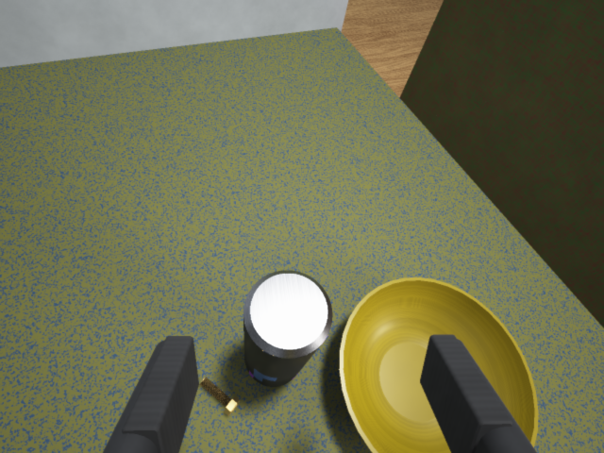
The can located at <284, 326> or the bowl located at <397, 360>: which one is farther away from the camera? The bowl
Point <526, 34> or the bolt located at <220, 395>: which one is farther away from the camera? Point <526, 34>
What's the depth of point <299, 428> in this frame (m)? Around 0.279 m
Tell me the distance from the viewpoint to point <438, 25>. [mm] Around 751 mm
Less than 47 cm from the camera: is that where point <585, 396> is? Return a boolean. True
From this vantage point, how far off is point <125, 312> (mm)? Around 309 mm
